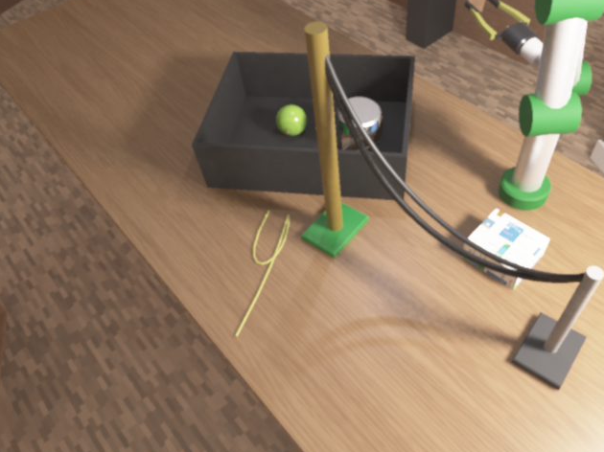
What's the depth of the spot at pixel (278, 46) in this frame in centimetres? Tell me briefly. 137.2 cm or so.
Does the spot at pixel (309, 178) appear deeper in the image than the box near (507, 244)? Write 1 for yes and 0 for no. 1
What is the depth value of the spot at pixel (242, 168) in centimetres? Answer in a sentence. It's 101.8 cm away.
